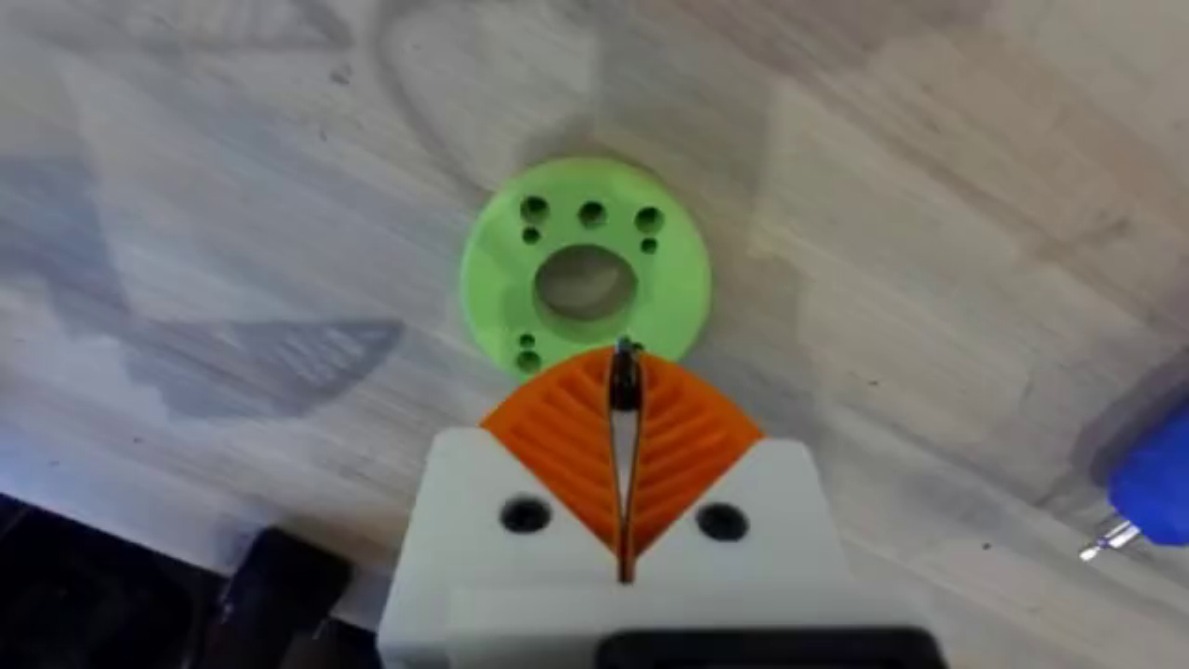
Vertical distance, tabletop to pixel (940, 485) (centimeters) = 0.0
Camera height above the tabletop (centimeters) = 23.7
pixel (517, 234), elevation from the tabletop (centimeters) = 2.0
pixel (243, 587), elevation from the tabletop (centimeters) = 2.4
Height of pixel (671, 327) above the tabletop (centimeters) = 1.8
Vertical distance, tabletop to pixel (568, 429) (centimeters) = 12.4
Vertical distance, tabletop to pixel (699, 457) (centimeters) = 13.5
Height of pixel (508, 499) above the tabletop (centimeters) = 14.7
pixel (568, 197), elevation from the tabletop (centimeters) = 2.0
